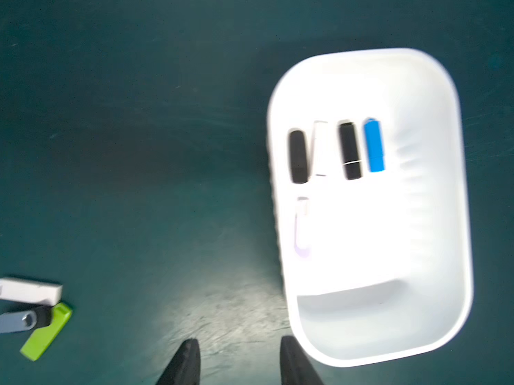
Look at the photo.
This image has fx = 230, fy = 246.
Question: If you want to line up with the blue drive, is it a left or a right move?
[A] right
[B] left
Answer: A

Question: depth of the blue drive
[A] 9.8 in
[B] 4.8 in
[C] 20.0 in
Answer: A

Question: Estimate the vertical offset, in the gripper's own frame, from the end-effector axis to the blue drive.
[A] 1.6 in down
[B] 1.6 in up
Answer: B

